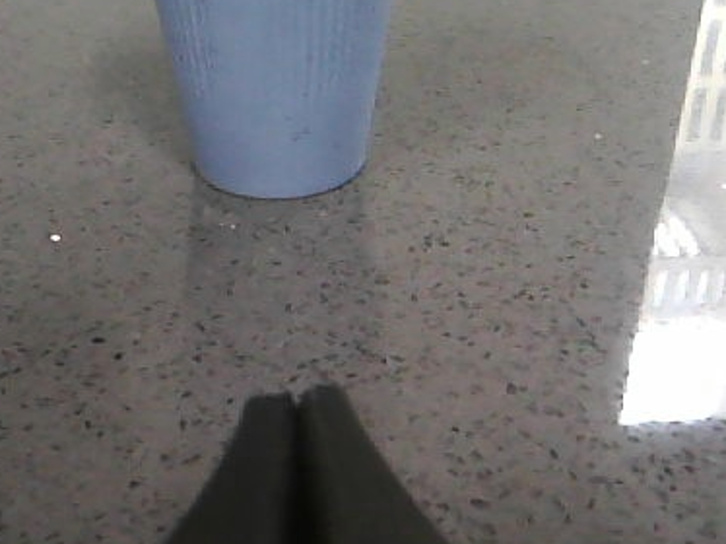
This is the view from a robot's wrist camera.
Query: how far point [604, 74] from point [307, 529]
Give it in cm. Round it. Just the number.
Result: 33
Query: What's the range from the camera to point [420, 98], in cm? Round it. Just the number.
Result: 36
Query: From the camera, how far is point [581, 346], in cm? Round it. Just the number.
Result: 24
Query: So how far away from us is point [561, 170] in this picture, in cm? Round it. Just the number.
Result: 31
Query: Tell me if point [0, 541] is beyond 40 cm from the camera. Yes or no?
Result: no
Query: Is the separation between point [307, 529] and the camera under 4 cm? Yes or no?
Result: no
